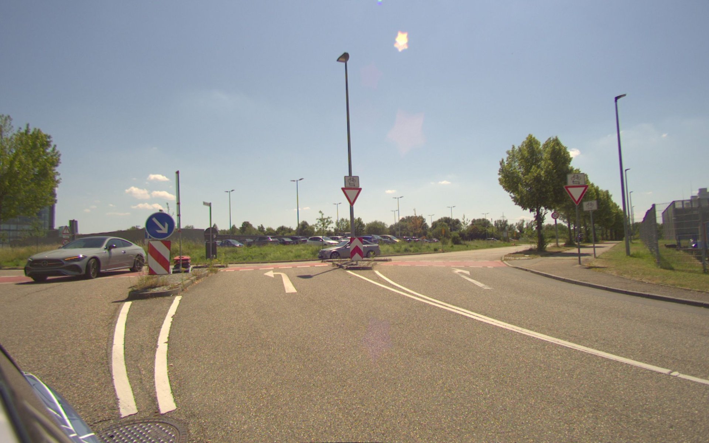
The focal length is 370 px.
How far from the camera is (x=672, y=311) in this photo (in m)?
7.23

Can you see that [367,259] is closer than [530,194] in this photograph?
Yes

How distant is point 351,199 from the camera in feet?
46.8

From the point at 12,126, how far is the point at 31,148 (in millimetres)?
2450

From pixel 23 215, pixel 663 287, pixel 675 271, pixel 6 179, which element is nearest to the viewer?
pixel 663 287

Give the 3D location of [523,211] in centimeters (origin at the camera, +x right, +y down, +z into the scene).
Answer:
(1062, -53, 2249)

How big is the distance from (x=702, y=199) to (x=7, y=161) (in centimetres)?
10819

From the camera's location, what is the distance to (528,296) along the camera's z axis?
9570 mm

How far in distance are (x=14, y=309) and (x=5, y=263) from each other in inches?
1518

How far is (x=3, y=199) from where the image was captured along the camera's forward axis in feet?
79.2

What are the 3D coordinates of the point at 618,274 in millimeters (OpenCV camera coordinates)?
(10250, 1998, 14027)

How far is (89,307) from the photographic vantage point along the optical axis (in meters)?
7.81

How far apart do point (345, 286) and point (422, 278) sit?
14.2ft

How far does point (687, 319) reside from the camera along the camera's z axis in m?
6.88

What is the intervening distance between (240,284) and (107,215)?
4.57 metres

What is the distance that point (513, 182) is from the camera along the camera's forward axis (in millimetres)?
23769

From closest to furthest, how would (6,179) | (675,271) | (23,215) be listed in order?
(675,271)
(6,179)
(23,215)

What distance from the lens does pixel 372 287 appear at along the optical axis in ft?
33.2

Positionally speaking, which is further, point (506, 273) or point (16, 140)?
point (16, 140)

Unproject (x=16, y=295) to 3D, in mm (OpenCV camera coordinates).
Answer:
(-9149, 2000, 10118)

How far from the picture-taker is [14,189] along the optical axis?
23.8 m

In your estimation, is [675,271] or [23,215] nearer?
[675,271]

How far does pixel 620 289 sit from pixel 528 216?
42.9ft
